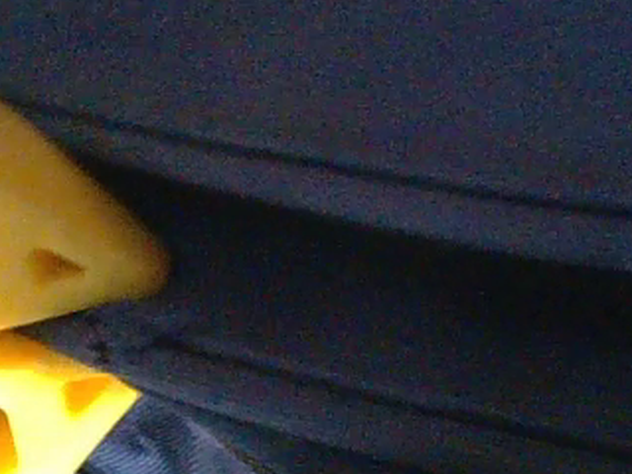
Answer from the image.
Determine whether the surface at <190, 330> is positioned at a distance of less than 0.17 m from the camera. yes
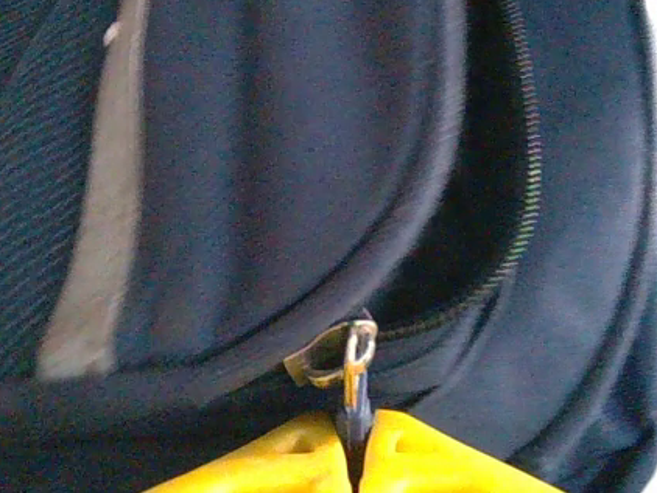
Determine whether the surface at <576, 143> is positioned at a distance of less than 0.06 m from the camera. no
